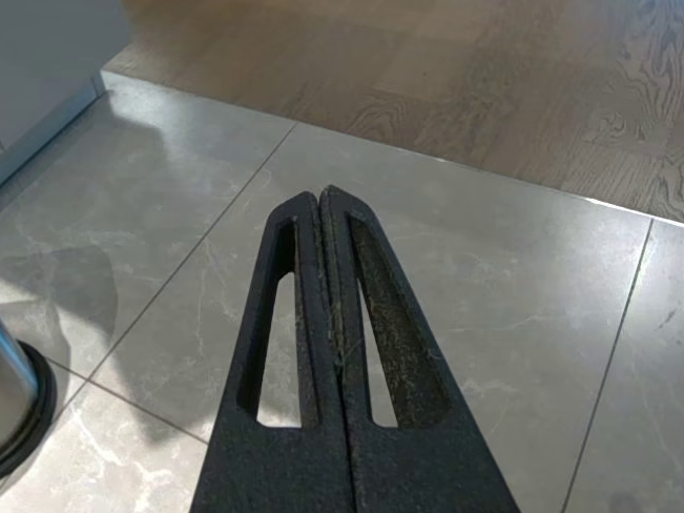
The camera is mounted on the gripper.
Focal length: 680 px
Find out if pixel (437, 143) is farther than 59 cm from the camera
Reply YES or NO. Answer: YES.
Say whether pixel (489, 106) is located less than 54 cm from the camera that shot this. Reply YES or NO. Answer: NO.
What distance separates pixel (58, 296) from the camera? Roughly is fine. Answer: Approximately 96 cm.
